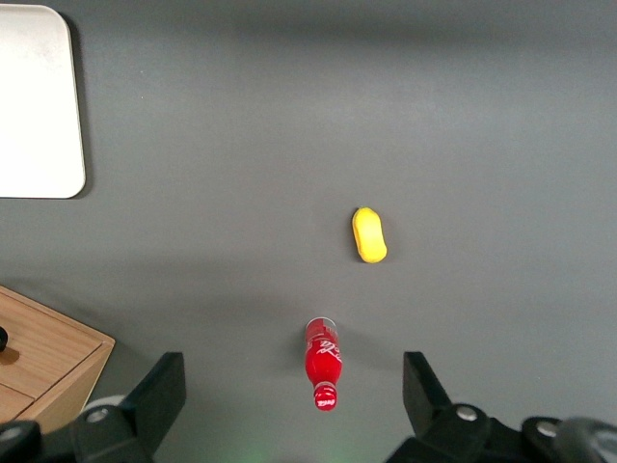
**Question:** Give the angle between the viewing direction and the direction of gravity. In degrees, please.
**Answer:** 11 degrees

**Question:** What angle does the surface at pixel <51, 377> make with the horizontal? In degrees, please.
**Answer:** 89 degrees

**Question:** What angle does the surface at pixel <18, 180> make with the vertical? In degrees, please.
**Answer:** 90 degrees

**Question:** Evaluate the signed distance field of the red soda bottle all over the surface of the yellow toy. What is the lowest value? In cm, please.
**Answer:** 11.7 centimetres

